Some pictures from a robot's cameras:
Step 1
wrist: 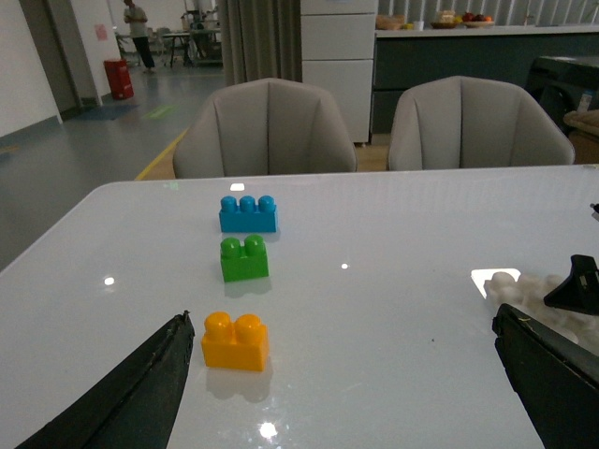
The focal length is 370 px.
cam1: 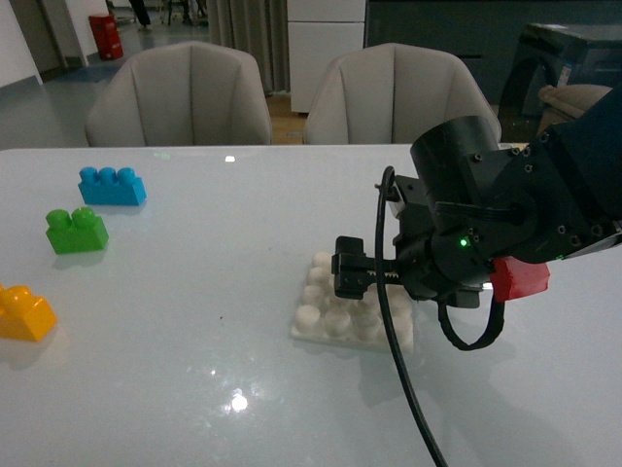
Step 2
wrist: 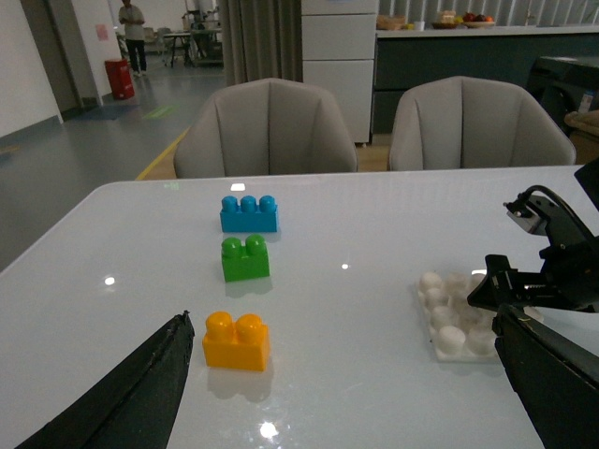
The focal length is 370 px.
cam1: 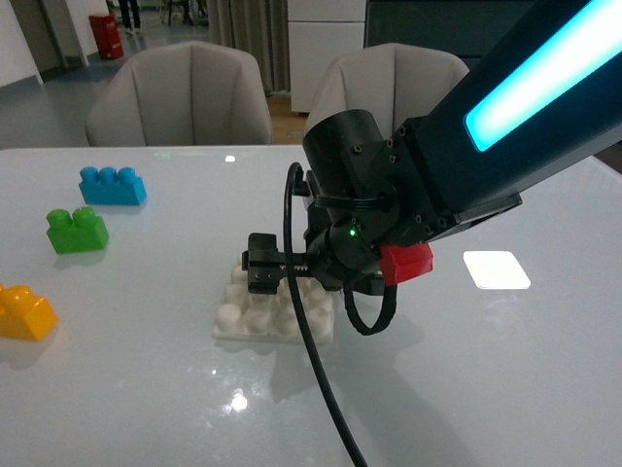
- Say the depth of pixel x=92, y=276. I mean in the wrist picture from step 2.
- 22.1 inches
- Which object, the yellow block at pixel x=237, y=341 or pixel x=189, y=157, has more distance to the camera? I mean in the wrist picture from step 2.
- pixel x=189, y=157
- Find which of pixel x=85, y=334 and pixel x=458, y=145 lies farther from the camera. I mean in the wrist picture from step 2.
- pixel x=458, y=145
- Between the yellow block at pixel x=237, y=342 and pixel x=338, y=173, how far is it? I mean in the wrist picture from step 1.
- 23.4 inches
